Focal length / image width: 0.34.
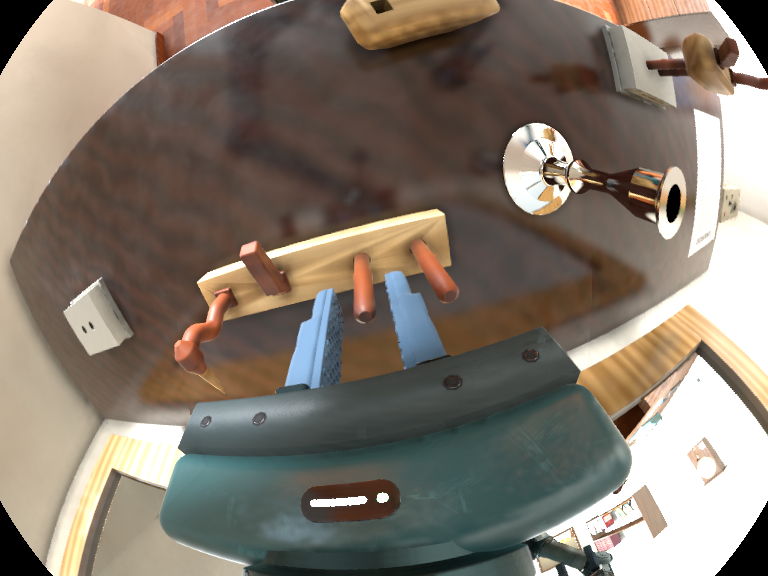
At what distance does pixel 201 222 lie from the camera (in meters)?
0.19

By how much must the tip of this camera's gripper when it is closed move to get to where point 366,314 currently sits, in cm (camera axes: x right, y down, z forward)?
(0.3, 0.9, -1.8)

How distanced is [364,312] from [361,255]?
74 millimetres

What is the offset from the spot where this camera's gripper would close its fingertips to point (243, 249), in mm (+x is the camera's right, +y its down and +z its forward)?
(-83, -30, 8)

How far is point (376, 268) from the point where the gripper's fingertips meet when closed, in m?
0.06

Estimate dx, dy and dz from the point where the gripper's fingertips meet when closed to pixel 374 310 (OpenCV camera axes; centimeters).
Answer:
(0.7, 0.7, -1.6)

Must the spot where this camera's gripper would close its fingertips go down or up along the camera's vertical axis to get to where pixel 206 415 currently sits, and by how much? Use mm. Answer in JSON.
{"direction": "down", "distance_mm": 35}

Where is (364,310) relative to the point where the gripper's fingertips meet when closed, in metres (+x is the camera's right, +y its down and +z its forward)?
(0.002, 0.007, -0.019)

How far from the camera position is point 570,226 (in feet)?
0.75

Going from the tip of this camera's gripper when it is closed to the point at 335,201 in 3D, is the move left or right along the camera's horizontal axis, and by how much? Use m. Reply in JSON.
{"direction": "left", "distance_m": 0.027}

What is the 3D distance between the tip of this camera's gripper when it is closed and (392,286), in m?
0.03

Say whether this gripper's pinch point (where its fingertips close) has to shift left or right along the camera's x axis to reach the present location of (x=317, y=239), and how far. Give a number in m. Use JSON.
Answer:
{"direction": "left", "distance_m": 0.042}

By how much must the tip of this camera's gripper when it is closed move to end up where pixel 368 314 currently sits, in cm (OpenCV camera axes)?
(0.4, 0.9, -1.8)

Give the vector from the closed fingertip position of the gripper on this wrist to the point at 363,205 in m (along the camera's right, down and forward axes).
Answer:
(-0.004, -0.071, 0.053)

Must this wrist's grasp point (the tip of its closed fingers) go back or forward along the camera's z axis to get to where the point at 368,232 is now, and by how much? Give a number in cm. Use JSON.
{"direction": "forward", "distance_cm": 4.2}

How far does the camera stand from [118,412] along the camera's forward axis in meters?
0.32

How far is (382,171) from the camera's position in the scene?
194mm

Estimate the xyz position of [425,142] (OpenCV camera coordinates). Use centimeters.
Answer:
(3.3, -11.5, 18.5)
